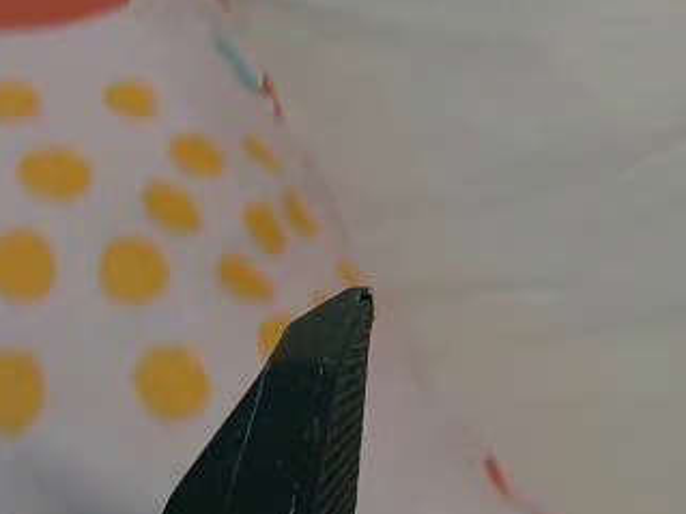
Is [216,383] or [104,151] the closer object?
[216,383]

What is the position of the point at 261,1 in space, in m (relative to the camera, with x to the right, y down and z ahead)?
(-0.052, -0.162, 0.549)

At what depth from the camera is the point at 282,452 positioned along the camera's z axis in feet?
0.258

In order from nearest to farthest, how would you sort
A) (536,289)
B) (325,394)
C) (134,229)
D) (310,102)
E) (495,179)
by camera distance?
(325,394) < (134,229) < (536,289) < (495,179) < (310,102)

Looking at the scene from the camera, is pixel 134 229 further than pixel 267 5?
No

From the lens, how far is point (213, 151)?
0.217 meters

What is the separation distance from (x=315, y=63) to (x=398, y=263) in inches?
6.66

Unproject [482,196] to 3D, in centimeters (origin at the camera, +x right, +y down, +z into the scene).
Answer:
(6.0, -2.6, 37.2)

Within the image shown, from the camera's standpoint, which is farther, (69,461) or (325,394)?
(69,461)

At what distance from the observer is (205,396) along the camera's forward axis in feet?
0.529

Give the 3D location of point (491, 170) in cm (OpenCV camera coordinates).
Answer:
(6.6, -3.9, 38.3)

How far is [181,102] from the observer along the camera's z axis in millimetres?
230

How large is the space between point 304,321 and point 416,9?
42.9 cm

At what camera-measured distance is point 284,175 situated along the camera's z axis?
235 mm

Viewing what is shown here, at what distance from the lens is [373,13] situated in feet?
1.667

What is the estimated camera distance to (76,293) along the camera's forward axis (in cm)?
17.3

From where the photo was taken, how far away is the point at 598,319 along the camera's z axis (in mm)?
310

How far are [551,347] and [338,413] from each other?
0.232m

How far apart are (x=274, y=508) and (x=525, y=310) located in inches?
10.17

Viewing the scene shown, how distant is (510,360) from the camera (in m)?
0.307

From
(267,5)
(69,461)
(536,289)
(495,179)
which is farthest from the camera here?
(267,5)

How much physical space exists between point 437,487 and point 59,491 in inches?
2.55

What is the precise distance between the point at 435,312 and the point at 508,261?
0.038 metres
